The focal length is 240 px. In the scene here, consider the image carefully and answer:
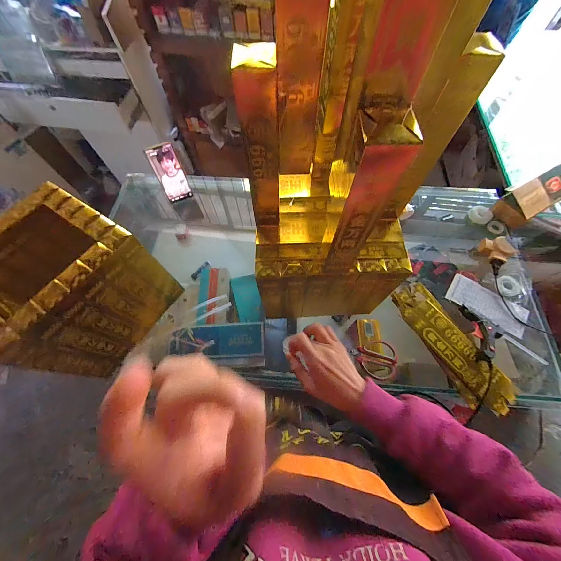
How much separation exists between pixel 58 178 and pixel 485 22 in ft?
7.124

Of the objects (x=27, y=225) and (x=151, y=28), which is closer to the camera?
(x=27, y=225)

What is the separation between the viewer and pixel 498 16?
993mm

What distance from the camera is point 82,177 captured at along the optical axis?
1.523 m

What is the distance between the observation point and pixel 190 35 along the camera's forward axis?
1.102m

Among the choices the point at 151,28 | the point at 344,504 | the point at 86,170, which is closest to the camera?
the point at 344,504

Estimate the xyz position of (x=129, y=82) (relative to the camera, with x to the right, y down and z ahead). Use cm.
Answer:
(-71.2, -93.4, 115.4)

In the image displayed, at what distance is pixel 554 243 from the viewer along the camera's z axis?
89.2 centimetres

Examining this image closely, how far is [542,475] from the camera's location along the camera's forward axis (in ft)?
3.710

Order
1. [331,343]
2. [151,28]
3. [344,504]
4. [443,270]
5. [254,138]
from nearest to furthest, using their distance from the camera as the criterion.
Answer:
[344,504] → [254,138] → [331,343] → [443,270] → [151,28]

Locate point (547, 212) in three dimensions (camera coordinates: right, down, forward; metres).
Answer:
(0.834, -0.212, 0.764)

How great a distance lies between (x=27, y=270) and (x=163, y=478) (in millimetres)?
565

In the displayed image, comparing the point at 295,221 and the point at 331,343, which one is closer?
the point at 331,343

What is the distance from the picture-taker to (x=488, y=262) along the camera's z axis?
0.633 m

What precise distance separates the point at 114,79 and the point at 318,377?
1598 millimetres

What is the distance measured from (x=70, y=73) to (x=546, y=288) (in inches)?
92.36

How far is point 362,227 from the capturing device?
0.273 m

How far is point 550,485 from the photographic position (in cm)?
110.5

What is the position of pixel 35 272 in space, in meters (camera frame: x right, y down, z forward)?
(-0.487, -0.016, 0.485)

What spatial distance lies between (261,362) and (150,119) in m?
1.405

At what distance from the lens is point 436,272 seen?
85.4 cm

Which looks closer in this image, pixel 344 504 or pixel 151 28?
pixel 344 504

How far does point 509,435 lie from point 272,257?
157.4cm
